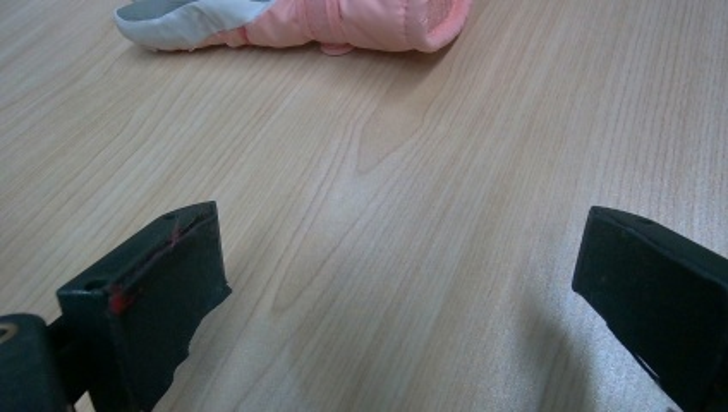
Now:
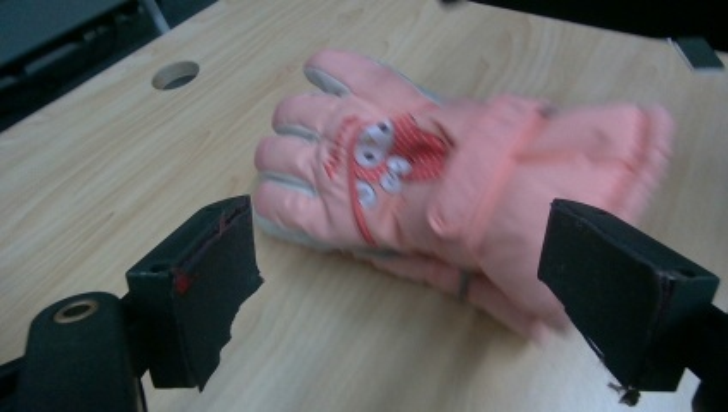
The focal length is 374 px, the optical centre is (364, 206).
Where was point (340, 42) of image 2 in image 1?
out of view
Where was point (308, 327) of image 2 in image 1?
[181, 117]
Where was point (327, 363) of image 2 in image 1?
[199, 141]
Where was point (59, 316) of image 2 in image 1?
on the gripper
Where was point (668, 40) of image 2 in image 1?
out of view
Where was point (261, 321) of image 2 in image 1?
[131, 124]
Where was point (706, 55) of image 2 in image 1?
out of view
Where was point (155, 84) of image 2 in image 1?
out of view
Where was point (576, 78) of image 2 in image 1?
out of view
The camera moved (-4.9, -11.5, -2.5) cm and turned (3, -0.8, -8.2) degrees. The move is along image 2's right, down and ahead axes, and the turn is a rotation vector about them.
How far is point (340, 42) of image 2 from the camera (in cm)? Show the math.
Match in image 1: out of view, so can't triangulate
Estimated depth ~ 38.7 cm
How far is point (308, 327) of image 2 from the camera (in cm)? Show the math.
Match in image 1: (181, 117)
Lens distortion: small
Without the rotation = (181, 117) rotated by (-3, 0.8, 8.2) degrees = (203, 114)
Shift in y = 114 - 327 = -213 px
Pixels from centre = 114 - 206 = -92 px
Depth = (focal length * move down - pixels from centre * move ahead) / shift = (374 * (-11.5) - (-92) * (-2.5)) / (-213) = (-4301 - 230) / (-213) = -4531 / (-213) = 21.3 cm
